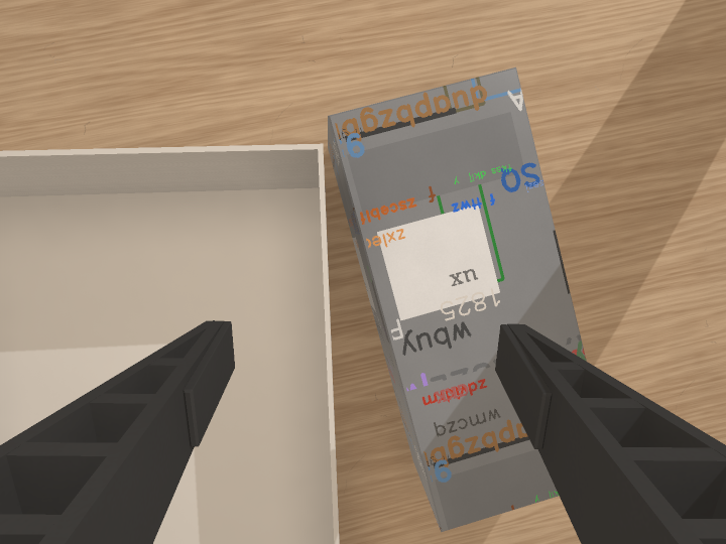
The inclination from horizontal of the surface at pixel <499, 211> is 0°.
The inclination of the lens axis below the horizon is 85°.
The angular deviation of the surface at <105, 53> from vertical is 90°.
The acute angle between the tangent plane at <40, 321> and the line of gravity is 90°.
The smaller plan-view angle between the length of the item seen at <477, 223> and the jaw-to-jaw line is 74°.
